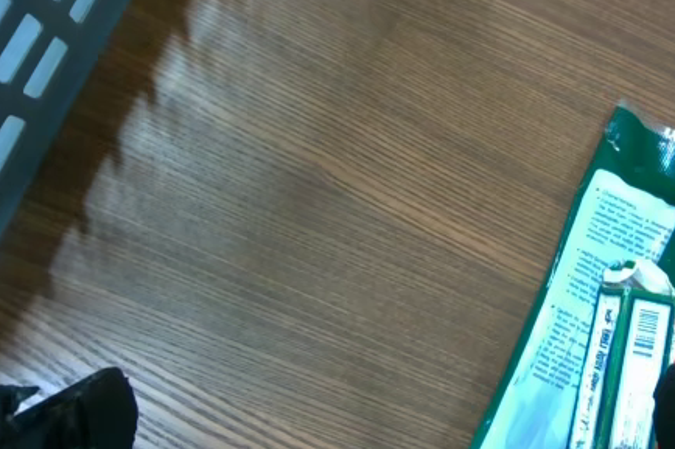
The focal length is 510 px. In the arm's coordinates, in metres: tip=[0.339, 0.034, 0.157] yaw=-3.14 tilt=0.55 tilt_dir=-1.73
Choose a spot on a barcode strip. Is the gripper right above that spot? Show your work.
Barcode strip: pixel (643, 347)
Where the gripper would land: (364, 310)
Offset right in the image ≈ 0.130 m
Offset up in the image ≈ -0.014 m
Image right, in the arm's axes = (cos(yaw), sin(yaw)) = (cos(-3.14), sin(-3.14)) = (-1.000, -0.002)
Image up, in the arm's axes = (-sin(yaw), cos(yaw)) = (0.002, -1.000)
Move = offset right × image right + offset up × image up = 0.130 × (-1.000, -0.002) + (-0.014) × (0.002, -1.000) = (-0.130, 0.014) m
New position = tip + move = (0.339, 0.034) + (-0.130, 0.014) = (0.209, 0.048) m
Length of the move = √((-0.130)² + 0.014²) = 0.131 m
Lined up (within 0.02 m)? 0.131 ≥ 0.02, so no
